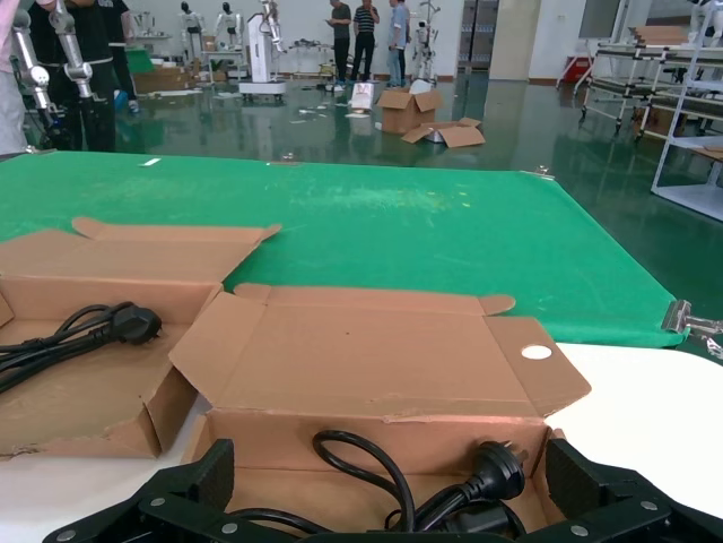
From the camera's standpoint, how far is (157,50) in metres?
6.216

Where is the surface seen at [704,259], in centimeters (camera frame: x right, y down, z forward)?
(159.0, -6.4, 204.2)

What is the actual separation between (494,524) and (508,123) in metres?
4.551

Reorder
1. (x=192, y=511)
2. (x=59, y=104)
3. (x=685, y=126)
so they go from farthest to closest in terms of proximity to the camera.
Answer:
(x=685, y=126)
(x=59, y=104)
(x=192, y=511)

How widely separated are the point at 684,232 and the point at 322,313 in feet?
8.293

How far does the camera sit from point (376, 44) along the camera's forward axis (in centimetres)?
579.5

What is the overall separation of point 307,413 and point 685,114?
3540mm

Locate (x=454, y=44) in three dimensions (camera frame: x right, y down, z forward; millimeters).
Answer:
(1238, -3110, 5983)

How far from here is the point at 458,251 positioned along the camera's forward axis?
24.08 inches

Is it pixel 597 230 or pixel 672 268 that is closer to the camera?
pixel 597 230

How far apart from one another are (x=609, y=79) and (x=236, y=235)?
180.56 inches

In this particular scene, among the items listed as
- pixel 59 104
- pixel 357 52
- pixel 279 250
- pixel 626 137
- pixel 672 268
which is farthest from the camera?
pixel 357 52

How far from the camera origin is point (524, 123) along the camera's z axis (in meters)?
4.313

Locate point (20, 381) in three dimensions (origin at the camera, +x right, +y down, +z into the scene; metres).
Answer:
(-0.306, 0.097, 0.390)

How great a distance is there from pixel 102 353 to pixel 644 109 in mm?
4796

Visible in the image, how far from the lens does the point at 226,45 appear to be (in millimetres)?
6147

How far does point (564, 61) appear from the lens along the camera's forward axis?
5.907 meters

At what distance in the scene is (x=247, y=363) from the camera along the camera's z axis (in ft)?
1.180

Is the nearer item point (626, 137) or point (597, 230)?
point (597, 230)

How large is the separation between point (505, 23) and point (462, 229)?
6435 millimetres

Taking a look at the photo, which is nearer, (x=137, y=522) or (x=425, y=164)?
(x=137, y=522)

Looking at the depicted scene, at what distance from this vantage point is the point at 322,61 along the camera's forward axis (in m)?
6.090

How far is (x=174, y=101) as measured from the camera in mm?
5342
